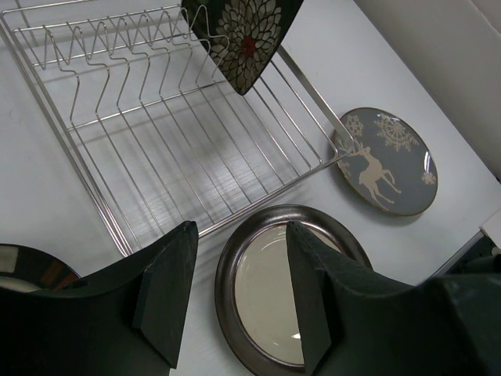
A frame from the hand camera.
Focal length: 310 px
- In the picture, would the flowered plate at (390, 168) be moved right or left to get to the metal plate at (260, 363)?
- Left
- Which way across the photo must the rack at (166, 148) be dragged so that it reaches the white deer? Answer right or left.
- Right
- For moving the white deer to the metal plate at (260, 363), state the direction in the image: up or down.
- Down
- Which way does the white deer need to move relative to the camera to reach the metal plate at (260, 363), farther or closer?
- Closer
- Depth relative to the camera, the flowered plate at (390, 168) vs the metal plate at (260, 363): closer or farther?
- Farther
